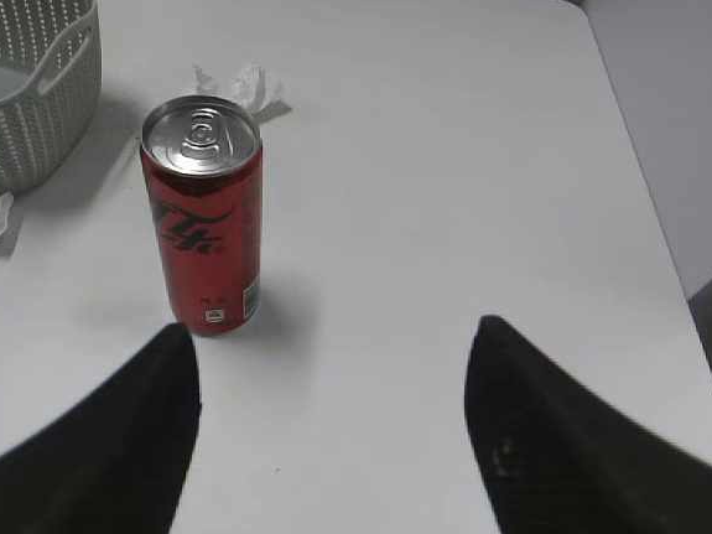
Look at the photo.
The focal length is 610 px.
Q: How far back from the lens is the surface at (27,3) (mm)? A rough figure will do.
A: 435 mm.
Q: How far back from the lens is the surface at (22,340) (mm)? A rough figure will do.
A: 362 mm.
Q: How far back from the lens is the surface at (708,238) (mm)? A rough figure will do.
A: 430 mm.
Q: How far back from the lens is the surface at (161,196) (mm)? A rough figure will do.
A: 280 mm.
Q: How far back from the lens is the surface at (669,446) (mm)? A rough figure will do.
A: 80 mm.
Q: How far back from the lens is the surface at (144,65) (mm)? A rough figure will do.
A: 527 mm.
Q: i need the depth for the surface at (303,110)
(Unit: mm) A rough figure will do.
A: 518 mm.
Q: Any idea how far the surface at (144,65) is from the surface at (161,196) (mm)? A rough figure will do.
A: 303 mm.
